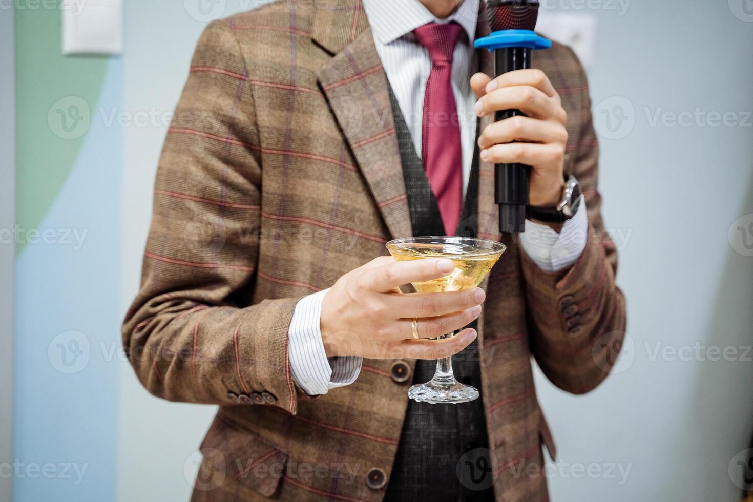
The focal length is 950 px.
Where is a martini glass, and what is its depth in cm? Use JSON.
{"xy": [456, 280], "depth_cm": 84.0}
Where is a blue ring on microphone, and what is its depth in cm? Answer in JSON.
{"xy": [513, 40], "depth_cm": 87.8}
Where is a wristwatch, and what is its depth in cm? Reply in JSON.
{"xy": [559, 208], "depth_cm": 100.0}
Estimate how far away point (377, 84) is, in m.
1.054
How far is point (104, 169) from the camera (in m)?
1.342
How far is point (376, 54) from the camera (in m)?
1.067
